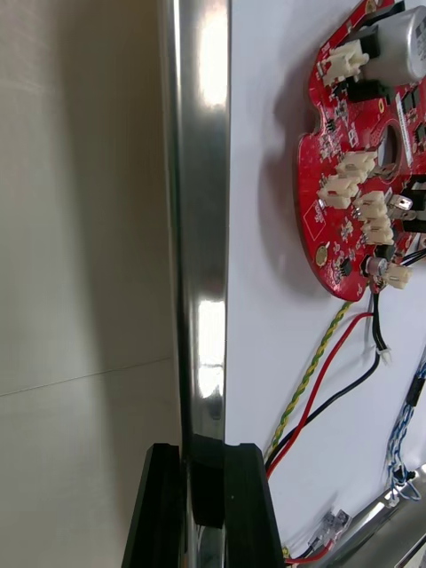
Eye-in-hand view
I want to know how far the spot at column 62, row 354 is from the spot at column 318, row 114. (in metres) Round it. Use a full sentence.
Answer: The Euclidean distance from the spot at column 62, row 354 to the spot at column 318, row 114 measures 0.13 metres.
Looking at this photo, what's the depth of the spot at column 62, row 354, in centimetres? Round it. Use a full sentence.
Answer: Relative to the camera, the spot at column 62, row 354 sits at a depth of 12 centimetres.
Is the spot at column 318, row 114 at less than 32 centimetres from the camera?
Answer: yes
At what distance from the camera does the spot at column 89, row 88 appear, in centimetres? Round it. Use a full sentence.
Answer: From the lens, the spot at column 89, row 88 is about 10 centimetres away.
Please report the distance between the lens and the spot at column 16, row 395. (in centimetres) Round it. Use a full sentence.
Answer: In camera coordinates, the spot at column 16, row 395 has a depth of 12 centimetres.
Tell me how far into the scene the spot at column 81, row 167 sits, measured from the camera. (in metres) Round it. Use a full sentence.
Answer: Looking through the camera, the spot at column 81, row 167 is about 0.10 metres away.
